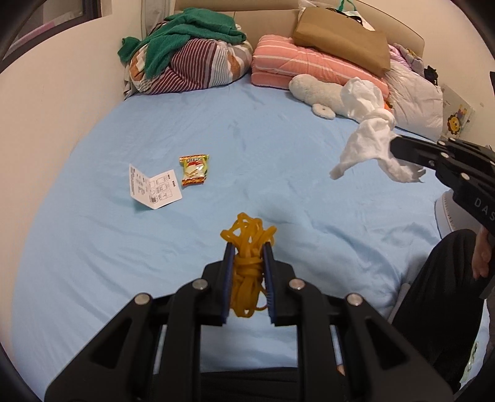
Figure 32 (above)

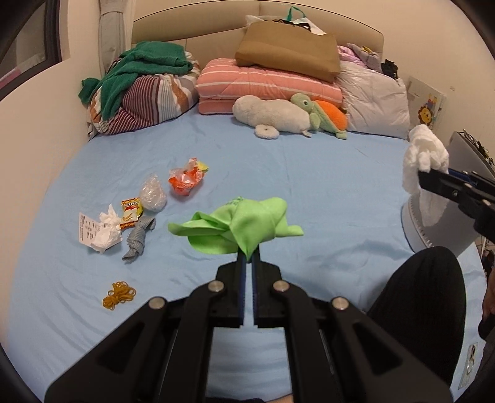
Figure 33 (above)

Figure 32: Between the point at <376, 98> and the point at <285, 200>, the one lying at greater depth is the point at <285, 200>.
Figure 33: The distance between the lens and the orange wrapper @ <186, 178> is 41 cm.
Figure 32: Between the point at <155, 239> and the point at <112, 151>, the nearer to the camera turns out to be the point at <155, 239>.
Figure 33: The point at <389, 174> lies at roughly 52 cm from the camera.
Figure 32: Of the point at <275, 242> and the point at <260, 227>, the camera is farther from the point at <275, 242>.
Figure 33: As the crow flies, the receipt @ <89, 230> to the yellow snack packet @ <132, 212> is 12 cm.
